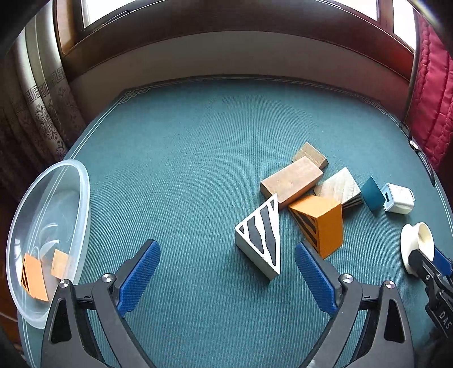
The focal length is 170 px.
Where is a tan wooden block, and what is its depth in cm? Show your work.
Pixel: (291, 181)
Endpoints: (282, 168), (301, 196)
Span in the image = √((301 - 282)² + (196 - 168)²) = 34 px
Actual span ≈ 3.0 cm
Distance from the camera = focal length · actual span / span in the image = 170 · 3.0 / 34 = 15.0 cm
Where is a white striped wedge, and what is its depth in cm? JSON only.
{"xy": [261, 237], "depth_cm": 10.6}
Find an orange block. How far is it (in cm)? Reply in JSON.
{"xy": [320, 223], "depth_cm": 11.2}
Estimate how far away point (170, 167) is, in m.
0.19
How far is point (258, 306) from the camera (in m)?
0.10
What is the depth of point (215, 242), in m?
0.14
